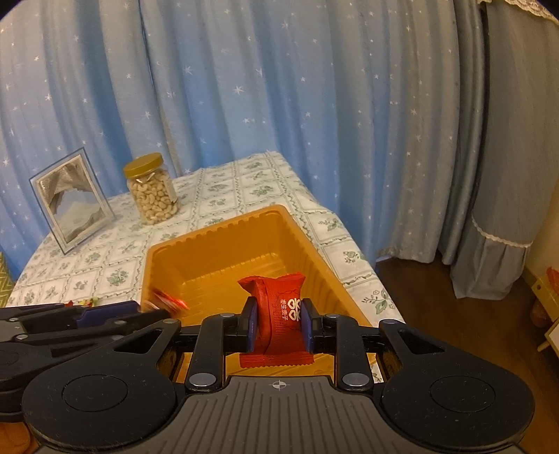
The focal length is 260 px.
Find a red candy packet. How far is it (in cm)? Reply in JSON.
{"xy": [280, 314], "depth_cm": 12.9}
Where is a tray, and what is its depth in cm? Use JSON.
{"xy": [217, 234], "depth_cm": 37.0}
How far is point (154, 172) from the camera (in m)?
0.497
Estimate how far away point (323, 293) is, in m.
0.262
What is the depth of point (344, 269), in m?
0.349
